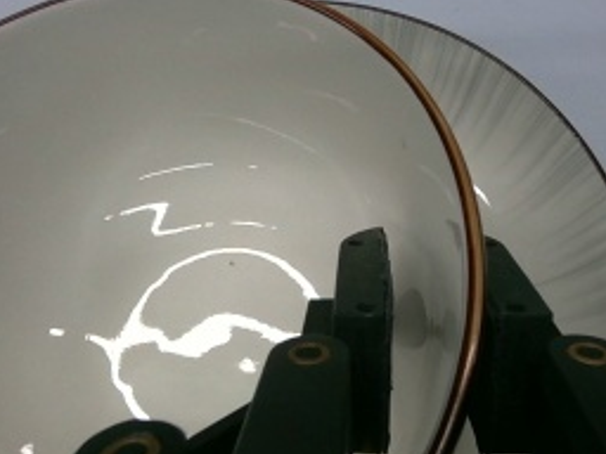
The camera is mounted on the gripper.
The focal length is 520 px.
<question>What's the depth to pixel (159, 228) (m)? No need to be exact. Number only.</question>
<answer>0.15</answer>
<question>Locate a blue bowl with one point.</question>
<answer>Not in this picture.</answer>
<question>What's the 3D distance pixel (79, 88) to the plate located at (569, 242) (m)? No need to be exact. Number only.</question>
<answer>0.12</answer>
